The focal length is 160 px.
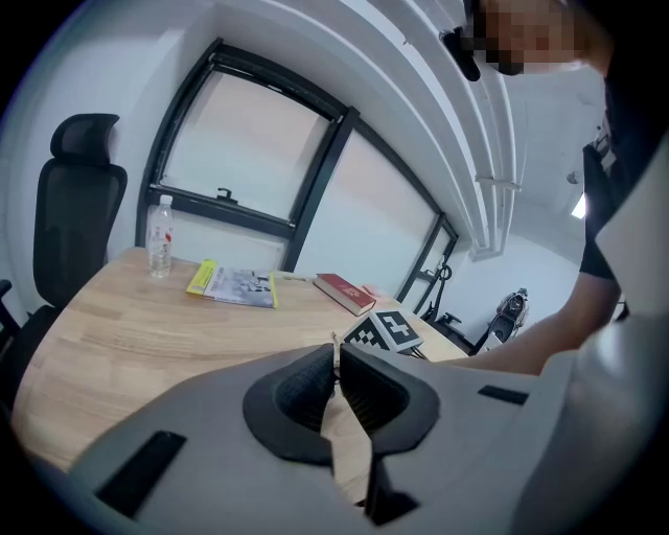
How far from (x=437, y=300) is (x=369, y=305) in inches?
52.98

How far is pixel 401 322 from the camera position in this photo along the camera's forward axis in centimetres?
20.4

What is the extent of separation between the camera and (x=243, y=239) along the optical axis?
2.920ft

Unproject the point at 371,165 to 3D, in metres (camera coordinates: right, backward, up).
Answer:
(0.297, -1.122, 0.814)

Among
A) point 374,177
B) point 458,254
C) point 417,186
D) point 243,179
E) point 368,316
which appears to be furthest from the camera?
point 458,254

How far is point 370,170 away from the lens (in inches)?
44.78

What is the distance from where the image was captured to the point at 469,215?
5.788 feet

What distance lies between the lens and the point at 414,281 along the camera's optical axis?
7.489 ft

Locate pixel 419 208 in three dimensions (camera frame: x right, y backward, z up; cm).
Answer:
(98.8, -163.9, 67.7)

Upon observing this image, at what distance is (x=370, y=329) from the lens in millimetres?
189

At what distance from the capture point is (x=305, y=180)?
912 mm

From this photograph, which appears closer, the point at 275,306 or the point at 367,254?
the point at 275,306

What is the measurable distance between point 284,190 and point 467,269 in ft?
12.294

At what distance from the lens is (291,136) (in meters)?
0.765

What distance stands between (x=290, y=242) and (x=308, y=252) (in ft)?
0.630

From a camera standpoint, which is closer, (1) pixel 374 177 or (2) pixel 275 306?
(2) pixel 275 306

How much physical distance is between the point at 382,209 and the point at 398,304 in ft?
2.841
